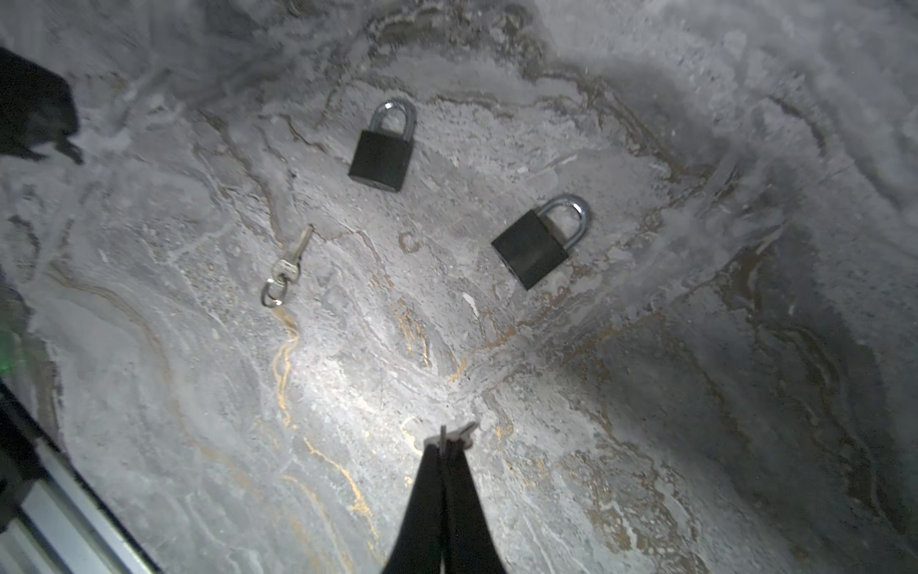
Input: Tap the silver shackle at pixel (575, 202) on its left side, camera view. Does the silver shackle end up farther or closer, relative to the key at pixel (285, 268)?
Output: farther
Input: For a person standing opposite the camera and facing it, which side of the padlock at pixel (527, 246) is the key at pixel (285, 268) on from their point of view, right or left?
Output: right
